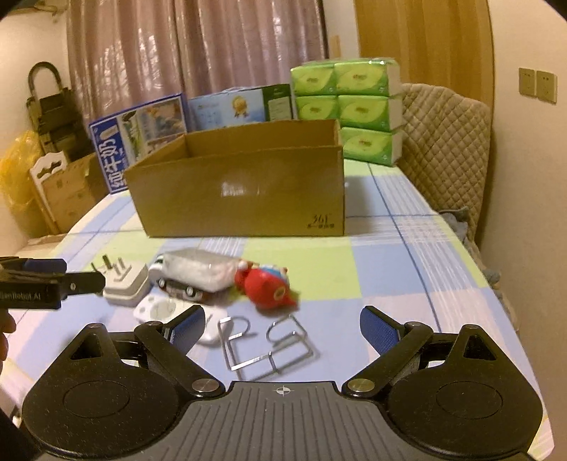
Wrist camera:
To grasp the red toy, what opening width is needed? 42 millimeters
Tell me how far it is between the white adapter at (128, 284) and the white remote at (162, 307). 62 millimeters
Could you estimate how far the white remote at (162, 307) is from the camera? 261 millimeters
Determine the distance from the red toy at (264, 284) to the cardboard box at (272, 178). 144 millimeters
